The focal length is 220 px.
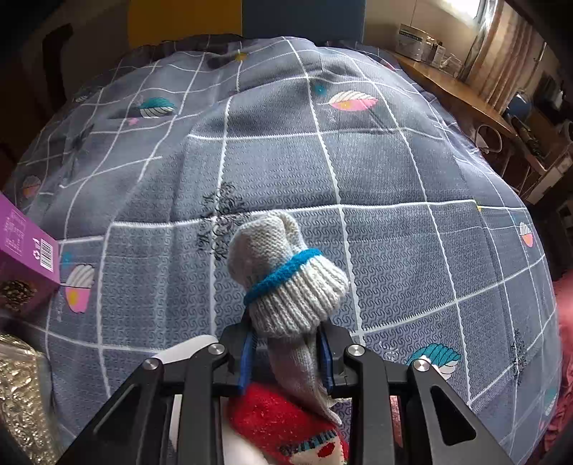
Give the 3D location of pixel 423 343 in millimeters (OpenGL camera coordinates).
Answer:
(112, -77, -141)

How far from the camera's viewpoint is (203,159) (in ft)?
0.663

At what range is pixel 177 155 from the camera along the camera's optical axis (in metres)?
0.192

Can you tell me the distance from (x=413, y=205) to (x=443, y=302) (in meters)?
0.099

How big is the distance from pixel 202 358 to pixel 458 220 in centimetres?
26.4

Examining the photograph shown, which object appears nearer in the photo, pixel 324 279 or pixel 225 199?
pixel 324 279

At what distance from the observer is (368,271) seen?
0.167 meters

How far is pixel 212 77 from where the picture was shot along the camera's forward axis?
32.6 centimetres

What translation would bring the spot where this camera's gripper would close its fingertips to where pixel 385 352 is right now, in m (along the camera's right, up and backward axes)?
(0.074, -0.040, -0.010)

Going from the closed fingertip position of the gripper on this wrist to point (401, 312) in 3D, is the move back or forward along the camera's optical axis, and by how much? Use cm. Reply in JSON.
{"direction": "forward", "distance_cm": 2.3}

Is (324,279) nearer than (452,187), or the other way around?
(324,279)

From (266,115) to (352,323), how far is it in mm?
237

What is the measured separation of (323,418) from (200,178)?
0.706 feet

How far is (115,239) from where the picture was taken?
0.152 metres

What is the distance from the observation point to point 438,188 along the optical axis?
7.98 inches

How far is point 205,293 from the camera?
0.153 meters

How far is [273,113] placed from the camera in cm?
22.8

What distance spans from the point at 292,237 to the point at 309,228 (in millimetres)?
85

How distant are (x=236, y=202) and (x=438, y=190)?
221mm

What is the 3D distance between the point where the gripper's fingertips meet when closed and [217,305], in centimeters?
5.4

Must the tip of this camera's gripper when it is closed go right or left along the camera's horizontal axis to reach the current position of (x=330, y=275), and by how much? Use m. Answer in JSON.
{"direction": "right", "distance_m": 0.018}

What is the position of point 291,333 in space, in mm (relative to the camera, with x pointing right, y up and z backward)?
(2, -34, -85)

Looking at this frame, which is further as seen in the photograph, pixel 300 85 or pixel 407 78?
pixel 407 78

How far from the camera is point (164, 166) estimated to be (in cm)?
18.5

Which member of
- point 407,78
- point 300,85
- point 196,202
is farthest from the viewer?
point 407,78

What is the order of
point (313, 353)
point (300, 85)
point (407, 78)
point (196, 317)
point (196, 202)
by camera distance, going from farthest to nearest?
1. point (407, 78)
2. point (300, 85)
3. point (196, 202)
4. point (196, 317)
5. point (313, 353)

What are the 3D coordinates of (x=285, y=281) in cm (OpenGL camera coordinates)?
(0.0, -1.3, -8.7)
